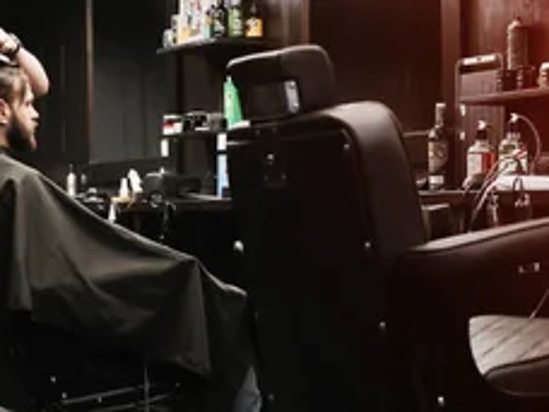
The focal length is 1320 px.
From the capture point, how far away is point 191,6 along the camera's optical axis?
18.8 feet

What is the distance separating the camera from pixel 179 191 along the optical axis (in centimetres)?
499

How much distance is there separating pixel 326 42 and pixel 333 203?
341 centimetres

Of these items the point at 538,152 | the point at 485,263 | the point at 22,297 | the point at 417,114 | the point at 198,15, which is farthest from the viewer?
the point at 198,15

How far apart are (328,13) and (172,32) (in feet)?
3.00

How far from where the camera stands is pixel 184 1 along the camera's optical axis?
581 cm

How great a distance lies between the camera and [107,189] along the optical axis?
6499 millimetres

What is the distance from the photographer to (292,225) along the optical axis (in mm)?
1936

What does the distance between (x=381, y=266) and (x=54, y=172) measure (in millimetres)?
5705

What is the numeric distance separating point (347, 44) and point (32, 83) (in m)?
1.68

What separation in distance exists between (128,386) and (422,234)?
4.74ft

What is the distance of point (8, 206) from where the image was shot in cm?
313

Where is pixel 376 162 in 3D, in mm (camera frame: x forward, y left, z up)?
(1791, -138, 58)

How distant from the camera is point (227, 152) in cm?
211

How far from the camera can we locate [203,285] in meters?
3.23

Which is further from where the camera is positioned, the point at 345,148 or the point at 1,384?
the point at 1,384

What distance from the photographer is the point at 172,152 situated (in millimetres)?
5985

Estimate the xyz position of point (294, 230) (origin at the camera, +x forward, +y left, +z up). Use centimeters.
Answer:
(193, -3, -4)

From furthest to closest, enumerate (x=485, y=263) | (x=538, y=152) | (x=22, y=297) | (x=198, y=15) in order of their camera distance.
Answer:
(x=198, y=15) → (x=538, y=152) → (x=22, y=297) → (x=485, y=263)

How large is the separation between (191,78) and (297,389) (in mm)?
4076

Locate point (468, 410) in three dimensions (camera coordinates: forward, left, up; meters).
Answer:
(1.76, -0.26, -0.27)

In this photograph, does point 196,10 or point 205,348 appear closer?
point 205,348

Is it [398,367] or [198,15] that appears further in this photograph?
[198,15]
